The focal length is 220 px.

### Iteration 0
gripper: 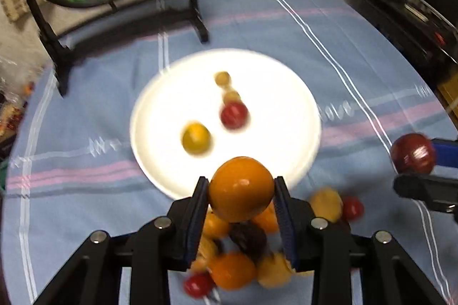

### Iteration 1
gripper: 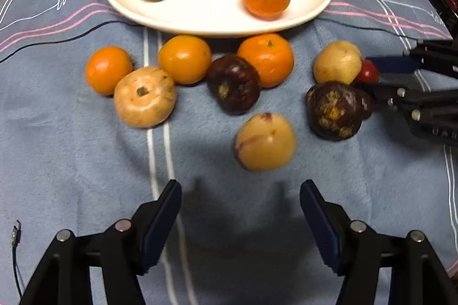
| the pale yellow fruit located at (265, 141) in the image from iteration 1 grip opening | 0.041 metres |
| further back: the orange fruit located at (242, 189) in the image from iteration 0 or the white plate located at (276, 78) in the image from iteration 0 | the white plate |
